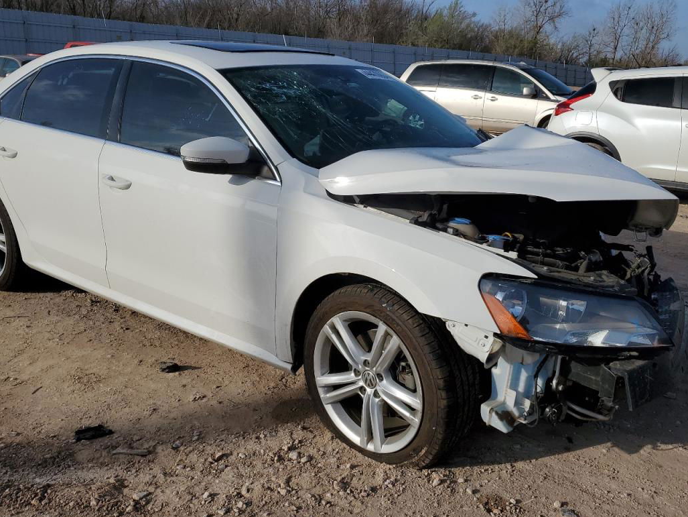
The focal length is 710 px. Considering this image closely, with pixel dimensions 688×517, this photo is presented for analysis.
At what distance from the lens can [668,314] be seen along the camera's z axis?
2.99 meters

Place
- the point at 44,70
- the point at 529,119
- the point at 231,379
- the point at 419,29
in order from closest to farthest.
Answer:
the point at 231,379 → the point at 44,70 → the point at 529,119 → the point at 419,29

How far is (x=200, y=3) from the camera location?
4198 cm

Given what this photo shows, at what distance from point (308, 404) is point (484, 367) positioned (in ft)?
3.71

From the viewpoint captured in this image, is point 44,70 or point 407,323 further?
point 44,70

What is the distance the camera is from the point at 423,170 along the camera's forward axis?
287 centimetres

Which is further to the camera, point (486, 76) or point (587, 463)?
point (486, 76)

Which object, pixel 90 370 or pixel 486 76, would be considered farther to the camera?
pixel 486 76

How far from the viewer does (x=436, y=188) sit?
2787 millimetres

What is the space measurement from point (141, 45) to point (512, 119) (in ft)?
31.9

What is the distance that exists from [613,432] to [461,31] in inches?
1811

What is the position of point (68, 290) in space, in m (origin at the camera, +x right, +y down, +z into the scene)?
(-1.94, 0.23, 5.00)

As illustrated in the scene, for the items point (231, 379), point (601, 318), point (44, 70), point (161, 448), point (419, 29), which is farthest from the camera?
point (419, 29)

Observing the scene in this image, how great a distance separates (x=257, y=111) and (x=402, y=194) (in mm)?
892

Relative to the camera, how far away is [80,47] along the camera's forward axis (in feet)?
14.5

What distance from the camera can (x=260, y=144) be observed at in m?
3.25

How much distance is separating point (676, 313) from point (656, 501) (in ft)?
2.57

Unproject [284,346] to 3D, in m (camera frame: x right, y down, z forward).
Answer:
(-0.27, 0.40, 3.22)

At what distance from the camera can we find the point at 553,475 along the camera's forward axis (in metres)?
2.93

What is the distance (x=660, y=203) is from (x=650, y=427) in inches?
41.8

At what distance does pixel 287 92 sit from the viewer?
361cm

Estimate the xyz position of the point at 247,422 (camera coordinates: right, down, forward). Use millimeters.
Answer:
(-451, 765, 3322)

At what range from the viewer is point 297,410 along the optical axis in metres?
3.43
